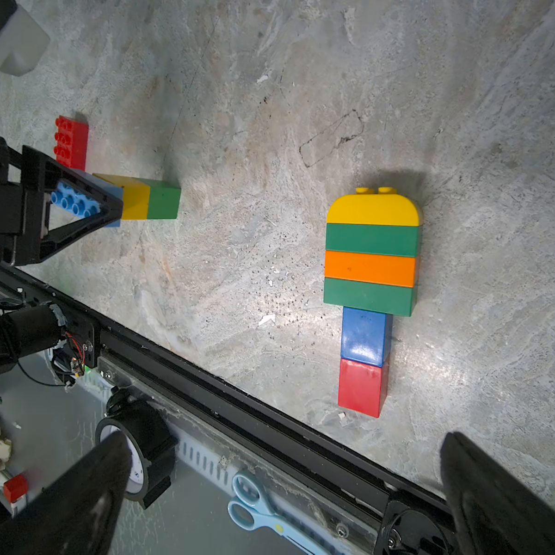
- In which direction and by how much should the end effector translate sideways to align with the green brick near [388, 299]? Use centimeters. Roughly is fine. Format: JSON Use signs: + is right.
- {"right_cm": 7}
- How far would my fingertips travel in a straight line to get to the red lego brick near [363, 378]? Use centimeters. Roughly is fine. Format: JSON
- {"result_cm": 15}
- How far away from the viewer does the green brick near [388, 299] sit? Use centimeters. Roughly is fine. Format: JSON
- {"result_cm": 22}
